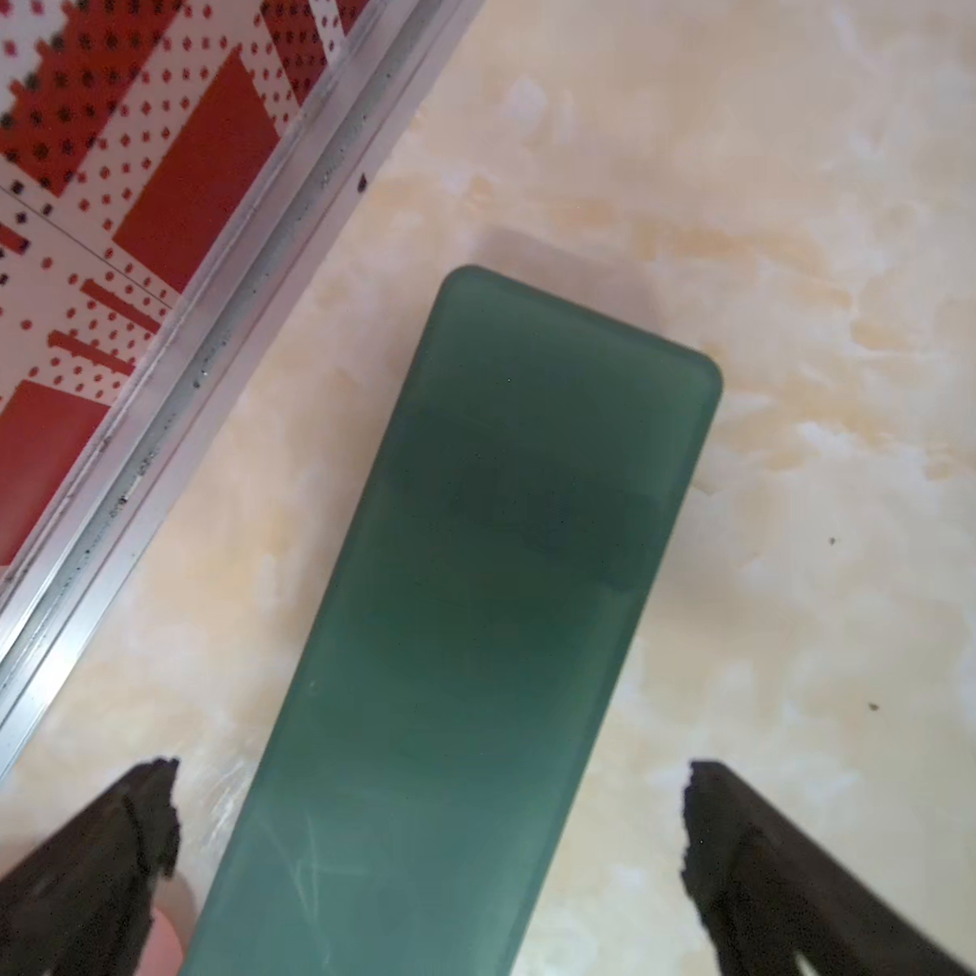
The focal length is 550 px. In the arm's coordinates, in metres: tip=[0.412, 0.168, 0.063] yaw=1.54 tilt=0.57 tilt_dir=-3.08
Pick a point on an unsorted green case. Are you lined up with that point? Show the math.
Unsorted green case: pixel (407, 808)
Going straight down, the gripper lands at: (431, 738)
Error right in the image: about -0.005 m
Error up in the image: about -0.014 m
Image right, in the arm's axes = (cos(yaw), sin(yaw)) = (cos(1.54), sin(1.54)) = (0.031, 1.000)
Image up, in the arm's axes = (-sin(yaw), cos(yaw)) = (-1.000, 0.031)
Move = error right * image right + error up * image up = -0.005 * (0.031, 1.000) + (-0.014) * (-1.000, 0.031) = (0.014, -0.005) m
New position = tip + move = (0.412, 0.168) + (0.014, -0.005) = (0.426, 0.163) m
Distance to move = sqrt(0.014^2 + (-0.005)^2) = 0.015 m
Lined up (within 0.02 m)? 0.015 < 0.02, so yes
